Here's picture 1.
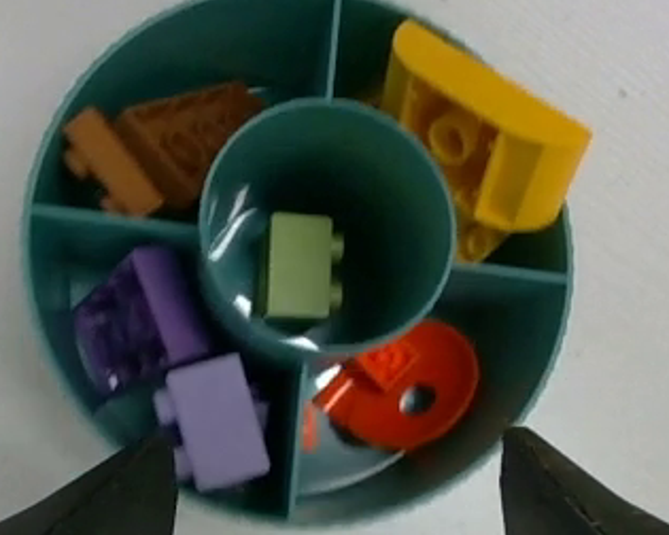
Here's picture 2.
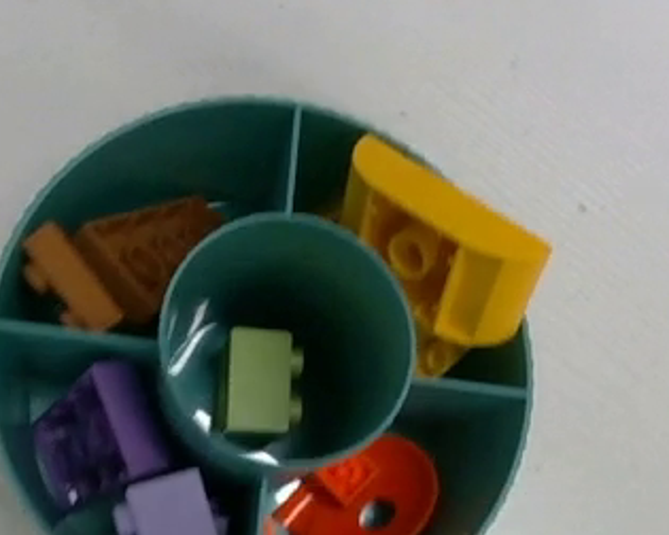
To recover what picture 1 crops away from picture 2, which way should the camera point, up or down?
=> up
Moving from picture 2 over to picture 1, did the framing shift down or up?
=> down
